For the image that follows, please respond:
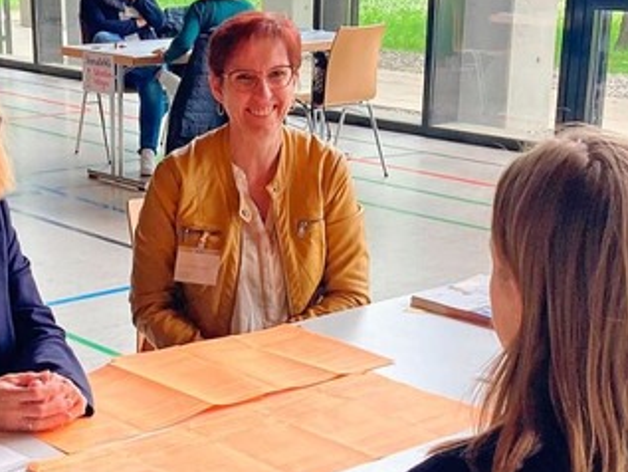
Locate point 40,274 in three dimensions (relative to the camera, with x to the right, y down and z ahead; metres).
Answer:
(-1.18, 0.17, 4.88)

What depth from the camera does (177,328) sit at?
2515 mm

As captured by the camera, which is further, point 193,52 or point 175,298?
point 193,52

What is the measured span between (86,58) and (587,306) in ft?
19.2

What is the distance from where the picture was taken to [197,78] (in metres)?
5.61

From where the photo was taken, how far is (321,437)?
1758 millimetres

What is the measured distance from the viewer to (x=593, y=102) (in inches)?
282

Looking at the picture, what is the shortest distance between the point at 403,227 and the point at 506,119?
8.07ft

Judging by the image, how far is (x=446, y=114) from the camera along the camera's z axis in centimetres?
817

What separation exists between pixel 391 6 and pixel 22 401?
6.93m

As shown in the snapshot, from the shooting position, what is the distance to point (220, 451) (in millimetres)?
1681

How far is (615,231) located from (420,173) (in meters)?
5.92

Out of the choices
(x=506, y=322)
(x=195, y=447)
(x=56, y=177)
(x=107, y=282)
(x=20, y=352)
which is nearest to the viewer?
(x=506, y=322)

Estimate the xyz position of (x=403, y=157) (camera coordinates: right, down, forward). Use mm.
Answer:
(569, -505, 7494)

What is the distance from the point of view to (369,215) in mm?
5989

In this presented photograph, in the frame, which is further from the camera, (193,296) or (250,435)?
(193,296)

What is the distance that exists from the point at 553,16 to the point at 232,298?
555cm

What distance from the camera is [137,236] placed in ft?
8.37

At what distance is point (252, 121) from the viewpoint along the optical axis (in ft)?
8.42

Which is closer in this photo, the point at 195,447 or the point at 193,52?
the point at 195,447

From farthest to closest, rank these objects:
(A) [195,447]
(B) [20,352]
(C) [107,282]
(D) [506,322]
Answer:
(C) [107,282]
(B) [20,352]
(A) [195,447]
(D) [506,322]

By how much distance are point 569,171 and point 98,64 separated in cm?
567

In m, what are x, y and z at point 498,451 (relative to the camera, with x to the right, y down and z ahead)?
(0.17, 0.20, 1.12)
